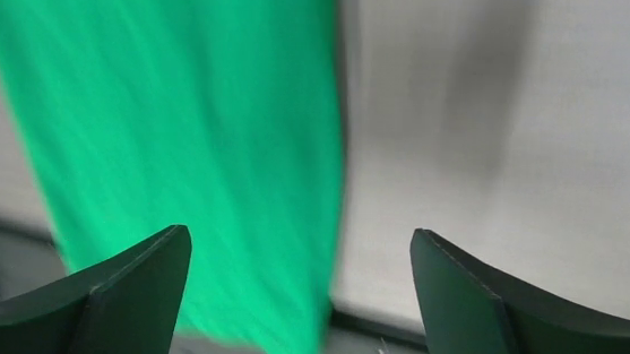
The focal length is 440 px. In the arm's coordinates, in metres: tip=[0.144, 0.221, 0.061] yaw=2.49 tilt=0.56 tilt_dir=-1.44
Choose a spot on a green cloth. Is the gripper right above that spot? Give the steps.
Green cloth: at (162, 44)
Where the gripper would land: (342, 183)
Gap right in the image: about -0.081 m
Gap up in the image: about 0.052 m
Image right, in the arm's axes = (cos(yaw), sin(yaw)) = (cos(2.49), sin(2.49)) = (-0.795, 0.606)
Image up, in the arm's axes = (-sin(yaw), cos(yaw)) = (-0.606, -0.795)
Move = gap right * image right + gap up * image up = -0.081 * (-0.795, 0.606) + 0.052 * (-0.606, -0.795) = (0.033, -0.090) m
Goal = tip + move = (0.144, 0.221) + (0.033, -0.090) = (0.177, 0.131) m
Length of the move = sqrt(0.033^2 + (-0.090)^2) = 0.096 m
Lined up (within 0.02 m)? 0.096 >= 0.02, so no
